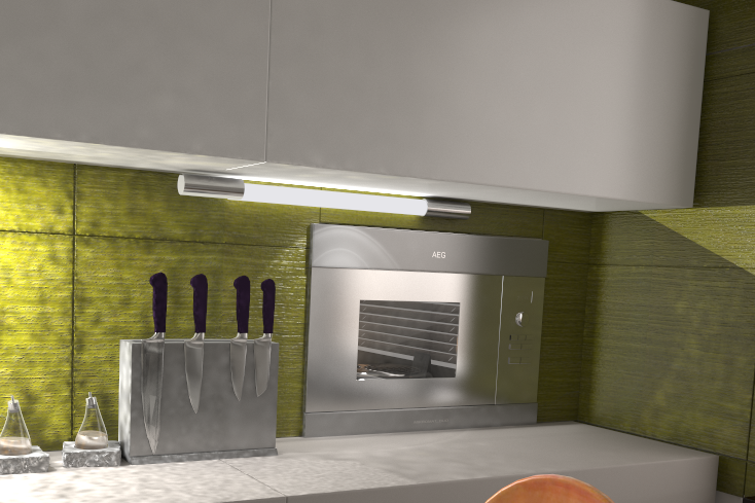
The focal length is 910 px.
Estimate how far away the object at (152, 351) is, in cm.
167.2
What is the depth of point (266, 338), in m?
1.768
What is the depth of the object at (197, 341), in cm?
170.7
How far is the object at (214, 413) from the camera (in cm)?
176.8
